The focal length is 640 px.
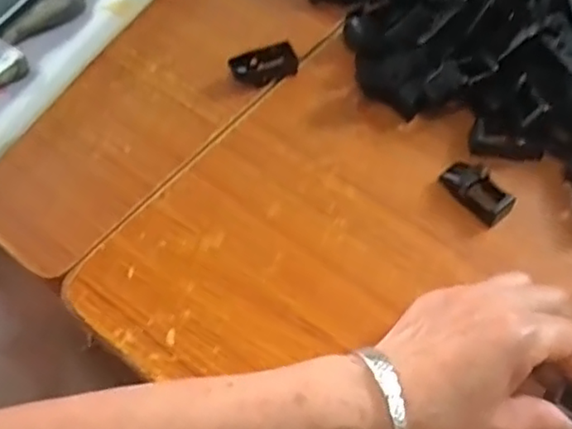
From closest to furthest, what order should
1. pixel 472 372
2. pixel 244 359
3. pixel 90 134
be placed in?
1. pixel 472 372
2. pixel 244 359
3. pixel 90 134

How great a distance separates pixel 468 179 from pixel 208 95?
202 mm

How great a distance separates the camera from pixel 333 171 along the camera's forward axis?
447 millimetres

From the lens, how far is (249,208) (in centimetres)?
43.3

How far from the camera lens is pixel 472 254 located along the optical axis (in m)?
0.405

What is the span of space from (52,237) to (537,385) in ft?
1.024

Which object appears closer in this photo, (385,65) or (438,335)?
(438,335)

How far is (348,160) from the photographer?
450 millimetres

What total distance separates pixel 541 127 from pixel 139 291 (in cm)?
29.1

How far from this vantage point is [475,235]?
41.3cm

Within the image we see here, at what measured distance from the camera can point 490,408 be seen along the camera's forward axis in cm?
31.0

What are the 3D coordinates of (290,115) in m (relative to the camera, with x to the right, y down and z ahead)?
(0.003, -0.072, 0.469)

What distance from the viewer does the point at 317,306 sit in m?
0.399

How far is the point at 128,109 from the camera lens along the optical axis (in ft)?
1.586

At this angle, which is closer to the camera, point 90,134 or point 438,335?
point 438,335

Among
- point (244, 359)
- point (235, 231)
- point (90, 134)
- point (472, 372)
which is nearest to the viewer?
point (472, 372)

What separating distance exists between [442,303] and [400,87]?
17.1cm

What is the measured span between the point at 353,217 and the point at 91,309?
17.6cm

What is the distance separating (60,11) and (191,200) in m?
0.209

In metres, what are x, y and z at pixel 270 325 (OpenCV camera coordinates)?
(-0.010, 0.068, 0.394)

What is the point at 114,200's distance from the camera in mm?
438

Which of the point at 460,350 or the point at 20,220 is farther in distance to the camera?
the point at 20,220

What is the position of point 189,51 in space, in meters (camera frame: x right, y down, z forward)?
(-0.075, -0.127, 0.507)
